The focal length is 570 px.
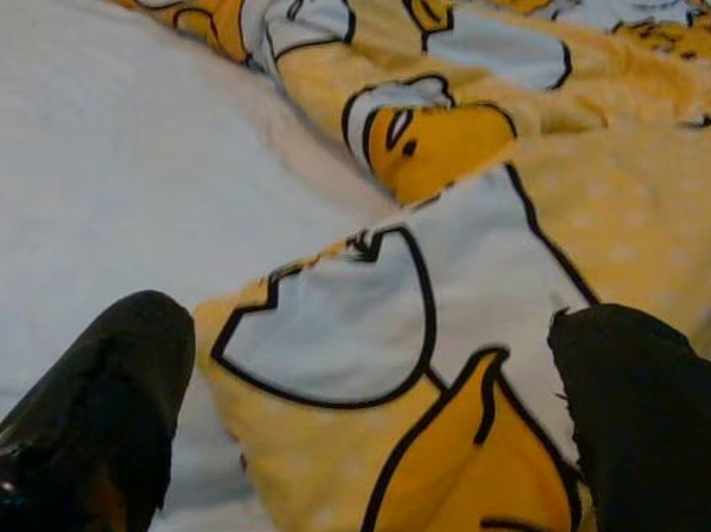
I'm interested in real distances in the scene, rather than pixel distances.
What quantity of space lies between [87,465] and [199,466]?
257mm

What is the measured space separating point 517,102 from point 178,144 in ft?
0.83

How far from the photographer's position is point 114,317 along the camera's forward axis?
0.283 feet

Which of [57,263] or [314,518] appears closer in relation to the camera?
[314,518]

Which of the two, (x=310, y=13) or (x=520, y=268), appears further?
(x=310, y=13)

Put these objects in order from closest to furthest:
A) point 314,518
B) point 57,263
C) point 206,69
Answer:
1. point 314,518
2. point 57,263
3. point 206,69

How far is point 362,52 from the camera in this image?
0.43 m

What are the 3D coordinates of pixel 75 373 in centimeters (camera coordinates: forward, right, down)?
(6.9, -3.5, 1.3)

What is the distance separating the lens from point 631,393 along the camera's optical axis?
82mm

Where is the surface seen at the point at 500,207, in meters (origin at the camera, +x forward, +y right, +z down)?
(0.317, 0.079, -0.032)

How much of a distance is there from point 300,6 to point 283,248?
0.680 feet

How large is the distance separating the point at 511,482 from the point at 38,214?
0.33 meters

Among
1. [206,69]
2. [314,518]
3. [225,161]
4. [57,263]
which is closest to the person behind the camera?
[314,518]

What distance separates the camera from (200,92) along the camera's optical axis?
50.1cm

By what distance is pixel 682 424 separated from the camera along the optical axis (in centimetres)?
7.2

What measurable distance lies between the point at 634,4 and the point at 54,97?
24.67 inches

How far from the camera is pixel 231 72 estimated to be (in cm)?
52.7

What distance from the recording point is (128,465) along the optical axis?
0.07 m

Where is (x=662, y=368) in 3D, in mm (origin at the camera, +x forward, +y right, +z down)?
(78, 41, 14)

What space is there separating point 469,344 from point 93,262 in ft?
0.76

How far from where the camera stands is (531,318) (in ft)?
0.95

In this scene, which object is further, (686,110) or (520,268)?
(686,110)

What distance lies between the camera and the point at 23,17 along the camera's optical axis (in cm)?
60.5
